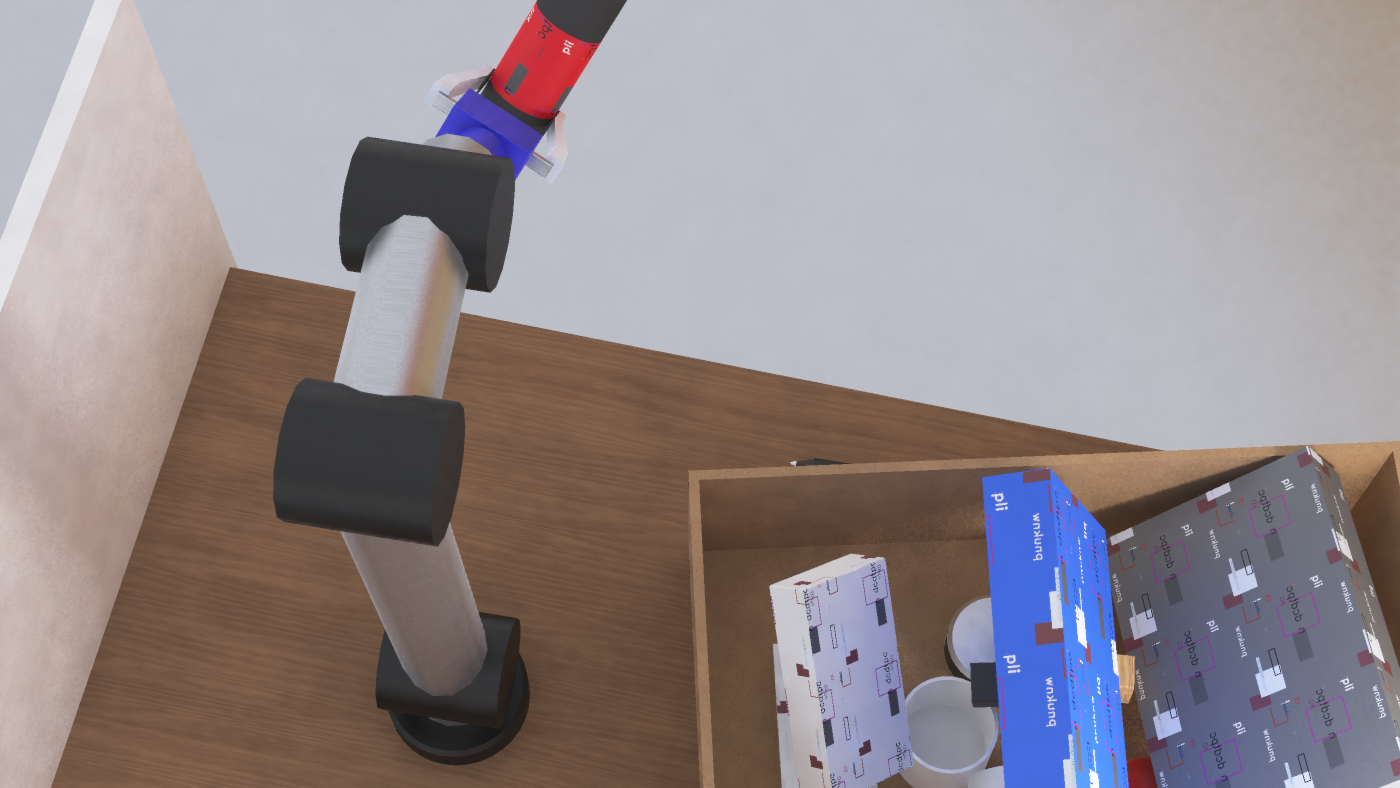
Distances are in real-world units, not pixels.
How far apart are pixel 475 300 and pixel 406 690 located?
1160 millimetres

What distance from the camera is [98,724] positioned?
77.74 inches

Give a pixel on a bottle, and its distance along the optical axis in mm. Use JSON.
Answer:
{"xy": [549, 57], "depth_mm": 1779}

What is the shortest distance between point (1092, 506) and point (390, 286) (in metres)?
0.754

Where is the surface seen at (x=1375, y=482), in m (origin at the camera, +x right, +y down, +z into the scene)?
(0.581, 0.076, 1.951)

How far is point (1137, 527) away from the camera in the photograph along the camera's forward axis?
195.5 centimetres

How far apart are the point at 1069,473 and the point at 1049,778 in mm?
344

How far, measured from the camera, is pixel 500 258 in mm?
1591

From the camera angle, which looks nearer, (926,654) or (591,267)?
(926,654)

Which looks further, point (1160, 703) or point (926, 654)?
point (926, 654)

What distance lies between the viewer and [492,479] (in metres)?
2.073

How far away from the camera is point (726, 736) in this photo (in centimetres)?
196.9

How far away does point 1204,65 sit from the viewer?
122.67 inches

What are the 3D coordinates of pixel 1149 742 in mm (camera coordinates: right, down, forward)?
(368, 285, 1857)

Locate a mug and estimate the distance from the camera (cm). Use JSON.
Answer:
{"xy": [947, 734], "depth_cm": 195.4}

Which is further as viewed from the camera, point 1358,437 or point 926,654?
point 1358,437

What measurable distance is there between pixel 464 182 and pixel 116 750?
2.347 ft

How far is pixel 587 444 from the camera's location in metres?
2.088

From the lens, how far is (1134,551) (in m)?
1.947
